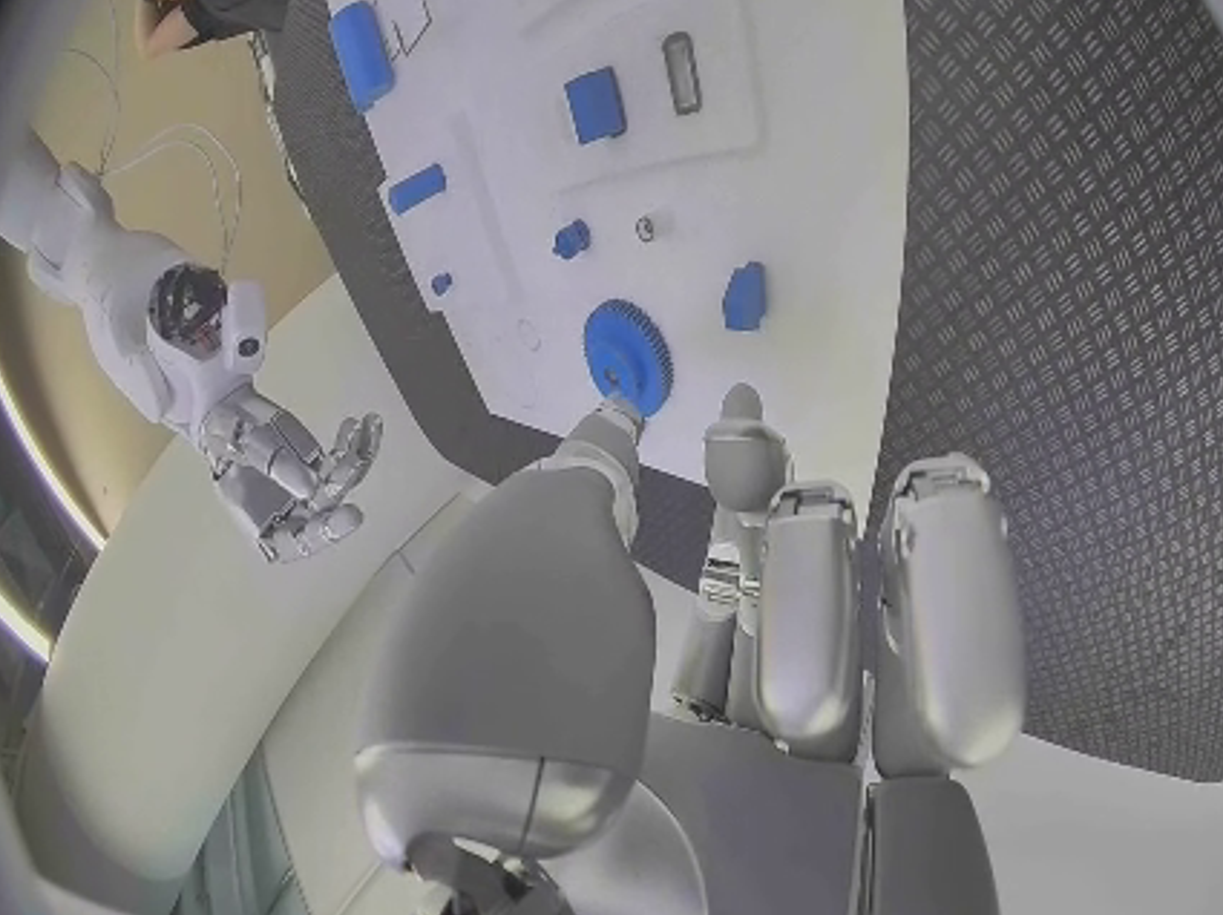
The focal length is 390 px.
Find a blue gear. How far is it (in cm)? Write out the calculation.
Location: (623, 349)
Edges: (588, 317), (665, 395)
Apparent size = sqrt((665 - 588)^2 + (395 - 317)^2) = 110 px
Actual size ≈ 5.8 cm
Distance = focal length * actual size / apparent size = 390 * 5.8 / 110 = 20.6 cm
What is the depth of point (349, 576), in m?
1.355
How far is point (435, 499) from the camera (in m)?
1.669
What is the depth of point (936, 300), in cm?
11.8
